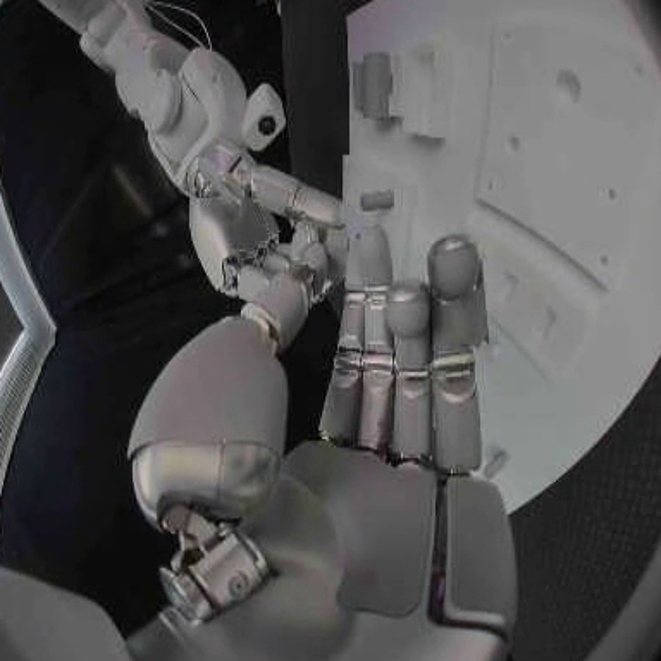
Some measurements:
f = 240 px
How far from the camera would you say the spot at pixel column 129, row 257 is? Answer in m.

about 0.927 m

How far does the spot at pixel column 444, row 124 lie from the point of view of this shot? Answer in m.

about 0.152 m

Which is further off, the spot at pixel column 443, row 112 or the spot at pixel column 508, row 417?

the spot at pixel column 508, row 417

